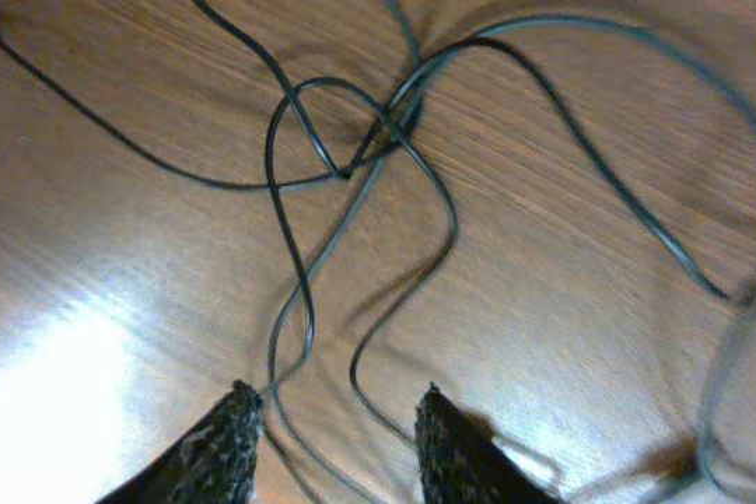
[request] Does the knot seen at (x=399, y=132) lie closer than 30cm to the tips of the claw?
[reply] Yep
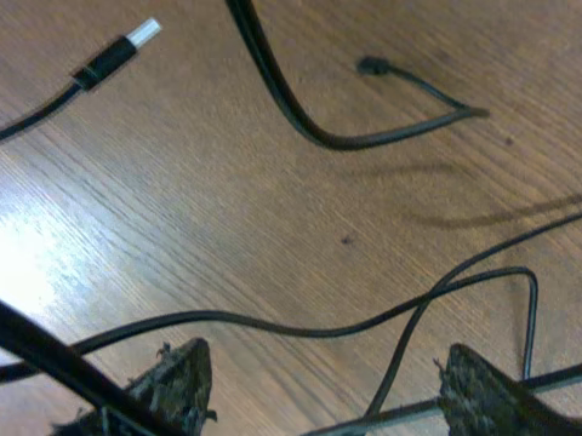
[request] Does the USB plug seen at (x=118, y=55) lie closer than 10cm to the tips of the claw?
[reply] Nope
